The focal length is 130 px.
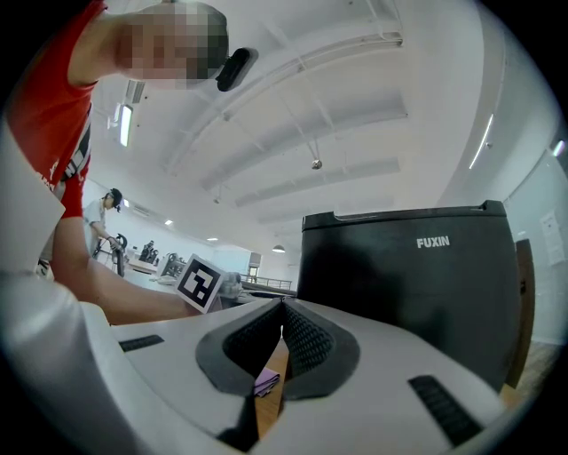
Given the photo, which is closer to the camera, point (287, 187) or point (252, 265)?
point (287, 187)

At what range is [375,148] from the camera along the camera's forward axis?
2377 millimetres

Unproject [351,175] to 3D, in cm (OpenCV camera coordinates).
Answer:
(175.5, -140.1, 318.9)

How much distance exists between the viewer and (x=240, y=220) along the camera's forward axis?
5.982 metres

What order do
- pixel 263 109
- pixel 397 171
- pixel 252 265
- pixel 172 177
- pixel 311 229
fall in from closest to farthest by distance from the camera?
pixel 311 229 → pixel 263 109 → pixel 397 171 → pixel 172 177 → pixel 252 265

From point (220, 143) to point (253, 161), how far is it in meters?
0.893

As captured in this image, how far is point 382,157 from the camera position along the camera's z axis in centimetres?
253.1

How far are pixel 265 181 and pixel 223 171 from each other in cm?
132.2

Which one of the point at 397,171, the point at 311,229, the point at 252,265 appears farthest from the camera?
the point at 252,265

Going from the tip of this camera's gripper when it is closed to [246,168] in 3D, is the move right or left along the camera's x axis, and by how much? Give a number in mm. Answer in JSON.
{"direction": "left", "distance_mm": 979}

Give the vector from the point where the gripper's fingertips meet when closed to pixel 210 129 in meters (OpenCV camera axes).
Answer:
(-1.415, -1.974, 1.944)

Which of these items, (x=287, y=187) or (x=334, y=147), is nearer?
(x=334, y=147)

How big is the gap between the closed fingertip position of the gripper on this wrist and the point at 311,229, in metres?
0.150

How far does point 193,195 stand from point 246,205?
2096 millimetres

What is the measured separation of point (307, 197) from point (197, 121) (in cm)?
367.5

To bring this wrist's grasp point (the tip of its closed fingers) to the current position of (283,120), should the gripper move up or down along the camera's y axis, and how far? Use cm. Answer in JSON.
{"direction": "up", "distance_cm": 209.8}

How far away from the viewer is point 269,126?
2274 mm

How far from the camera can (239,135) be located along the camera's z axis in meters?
2.466

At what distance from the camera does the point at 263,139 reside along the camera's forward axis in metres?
2.586

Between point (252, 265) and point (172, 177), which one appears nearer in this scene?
point (172, 177)

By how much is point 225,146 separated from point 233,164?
636 millimetres

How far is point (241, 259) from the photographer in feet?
21.136

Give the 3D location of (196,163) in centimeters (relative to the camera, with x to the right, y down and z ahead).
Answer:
(-251.9, -185.7, 322.9)

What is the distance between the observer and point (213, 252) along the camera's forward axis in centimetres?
648.5

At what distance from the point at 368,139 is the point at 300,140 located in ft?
4.752

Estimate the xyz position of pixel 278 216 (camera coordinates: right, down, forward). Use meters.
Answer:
(-0.269, -0.533, 5.803)

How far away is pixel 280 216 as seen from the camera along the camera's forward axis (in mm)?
5756
